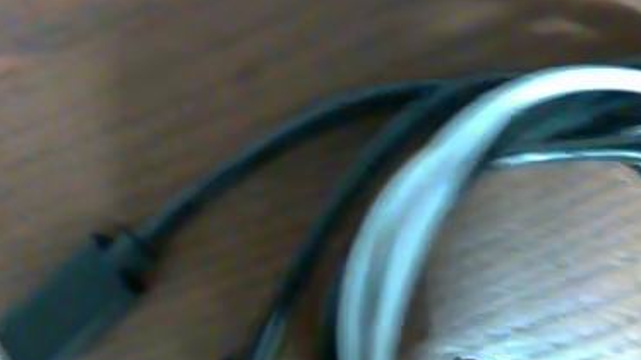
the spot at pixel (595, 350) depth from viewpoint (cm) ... 11
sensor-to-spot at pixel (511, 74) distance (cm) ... 10
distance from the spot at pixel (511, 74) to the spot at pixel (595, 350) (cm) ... 6
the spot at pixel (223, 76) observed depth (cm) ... 11
